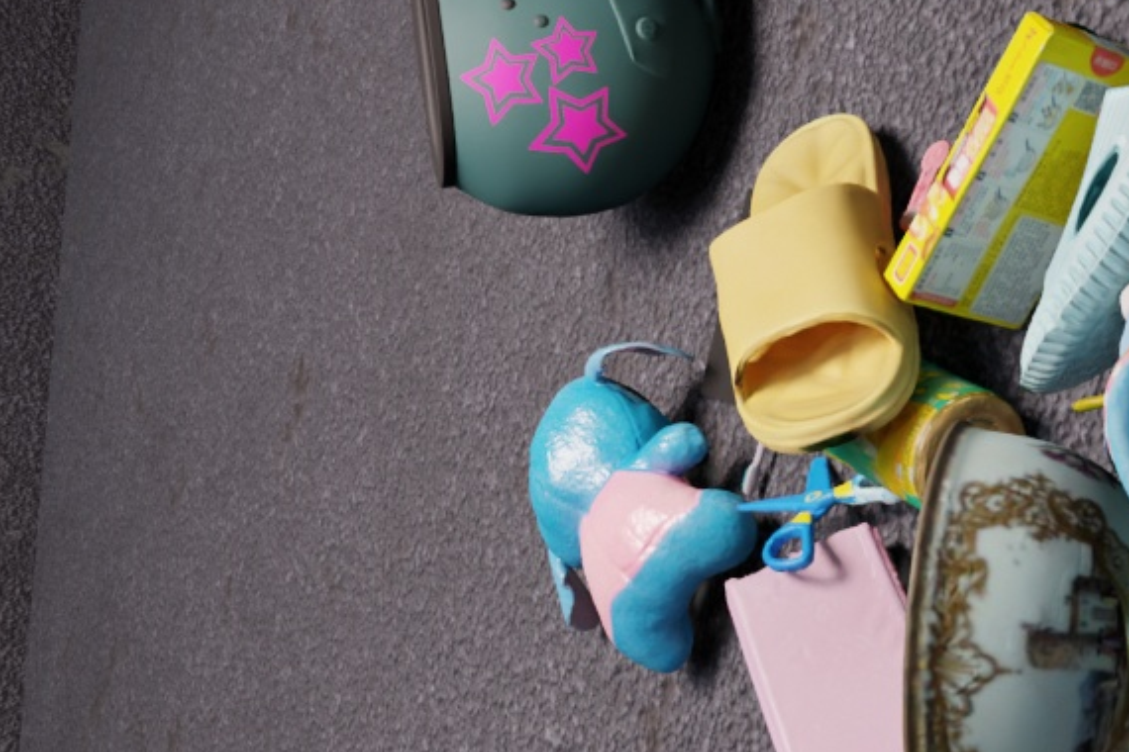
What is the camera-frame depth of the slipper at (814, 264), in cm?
95.6
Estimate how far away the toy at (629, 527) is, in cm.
112.4
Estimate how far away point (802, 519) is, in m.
0.97
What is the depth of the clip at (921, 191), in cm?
97.8
